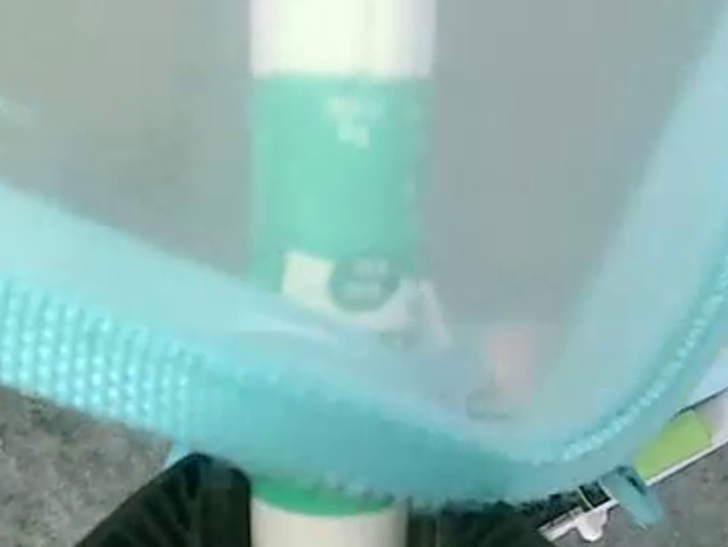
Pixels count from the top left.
As the crow flies, the surface at column 641, row 521 to the surface at column 206, row 51 is 14.6 cm.
Going straight from the surface at column 678, row 92 to the surface at column 320, row 501 covers 10.2 cm.
Along the camera's viewing axis, the surface at column 641, row 521 is 21.7 cm out.
The camera depth at the surface at column 678, row 92 is 16.7 cm.
Along the depth axis, the surface at column 15, row 7 lies beyond the surface at column 320, row 501 by 5.0 cm.
